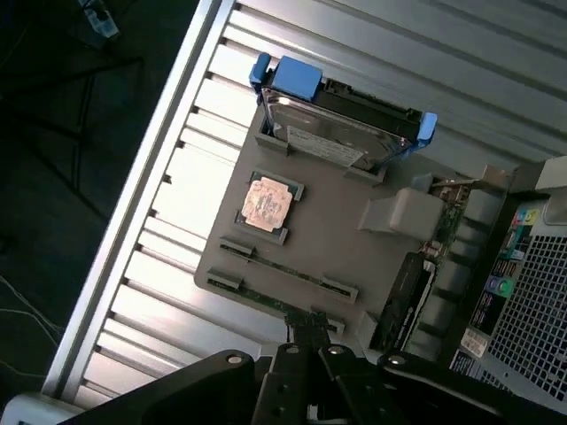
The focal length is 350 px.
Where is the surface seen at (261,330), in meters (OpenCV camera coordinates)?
(-0.022, 0.119, 0.365)

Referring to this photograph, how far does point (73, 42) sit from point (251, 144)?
119.4 centimetres

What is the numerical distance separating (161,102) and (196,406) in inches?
13.67

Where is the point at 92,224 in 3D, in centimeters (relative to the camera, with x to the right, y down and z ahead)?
(-63.9, 2.5, 116.7)

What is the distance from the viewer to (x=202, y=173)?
0.371m

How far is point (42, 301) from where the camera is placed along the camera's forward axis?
1.187 m

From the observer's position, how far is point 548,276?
0.270 metres

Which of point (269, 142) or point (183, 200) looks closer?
point (269, 142)

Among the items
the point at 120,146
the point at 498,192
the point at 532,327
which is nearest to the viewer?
the point at 532,327

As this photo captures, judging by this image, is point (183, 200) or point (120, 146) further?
point (120, 146)

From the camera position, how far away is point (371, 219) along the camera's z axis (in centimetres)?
32.4

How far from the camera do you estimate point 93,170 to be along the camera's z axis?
116.7 centimetres

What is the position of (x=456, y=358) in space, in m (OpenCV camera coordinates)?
(0.172, 0.140, 0.342)

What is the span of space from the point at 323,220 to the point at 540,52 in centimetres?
28.2

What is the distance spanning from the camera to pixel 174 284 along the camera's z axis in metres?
0.371

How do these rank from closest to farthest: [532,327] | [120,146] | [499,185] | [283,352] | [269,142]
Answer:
[283,352]
[499,185]
[532,327]
[269,142]
[120,146]

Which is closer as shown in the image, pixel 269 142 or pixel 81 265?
pixel 269 142

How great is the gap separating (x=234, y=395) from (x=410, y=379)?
4.8 cm

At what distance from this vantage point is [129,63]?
116.7cm

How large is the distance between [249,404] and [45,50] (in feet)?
4.916

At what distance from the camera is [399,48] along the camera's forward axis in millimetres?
362

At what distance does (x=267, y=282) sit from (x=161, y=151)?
7.01 inches

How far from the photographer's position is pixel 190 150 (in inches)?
14.80
